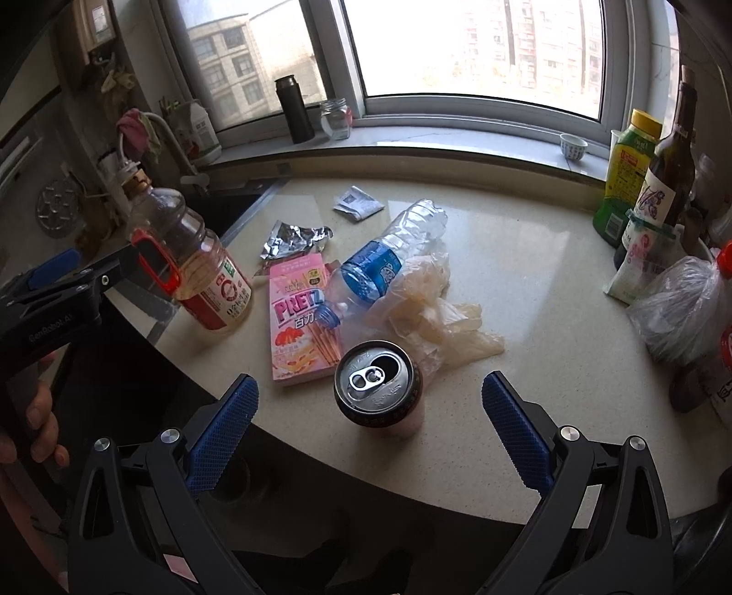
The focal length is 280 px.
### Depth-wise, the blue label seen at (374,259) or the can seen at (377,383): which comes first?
The closer one is the can.

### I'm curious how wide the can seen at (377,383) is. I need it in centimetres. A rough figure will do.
6 centimetres wide.

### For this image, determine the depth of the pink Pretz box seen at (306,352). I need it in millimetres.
That's 303 millimetres.

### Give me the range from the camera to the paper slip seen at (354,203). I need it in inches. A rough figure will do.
19 inches, roughly.

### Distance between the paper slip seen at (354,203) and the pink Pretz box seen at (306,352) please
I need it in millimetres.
Looks like 300 millimetres.

